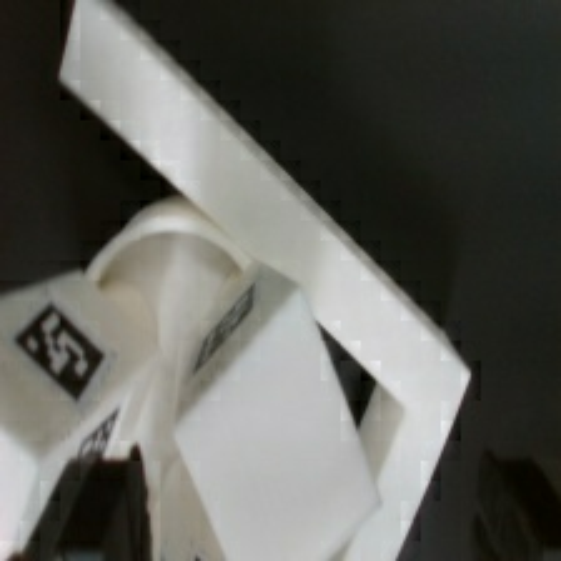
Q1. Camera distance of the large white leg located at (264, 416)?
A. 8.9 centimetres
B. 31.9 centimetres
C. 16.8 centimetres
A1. A.

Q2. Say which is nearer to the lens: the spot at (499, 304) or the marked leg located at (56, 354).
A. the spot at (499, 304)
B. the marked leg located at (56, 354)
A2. B.

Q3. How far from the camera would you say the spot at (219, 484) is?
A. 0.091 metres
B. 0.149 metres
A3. A.

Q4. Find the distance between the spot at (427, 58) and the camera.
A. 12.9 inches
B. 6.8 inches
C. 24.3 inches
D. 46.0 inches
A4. B.

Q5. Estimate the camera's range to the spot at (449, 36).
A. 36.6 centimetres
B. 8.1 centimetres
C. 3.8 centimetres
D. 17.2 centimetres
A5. D.

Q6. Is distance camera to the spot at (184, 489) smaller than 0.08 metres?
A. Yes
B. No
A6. B.

